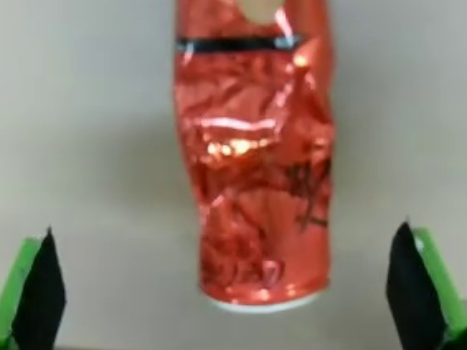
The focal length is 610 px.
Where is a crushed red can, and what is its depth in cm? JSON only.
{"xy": [251, 83], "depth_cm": 19.7}
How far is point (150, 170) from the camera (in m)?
0.25
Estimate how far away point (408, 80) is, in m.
0.23
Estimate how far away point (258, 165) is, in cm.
20.0
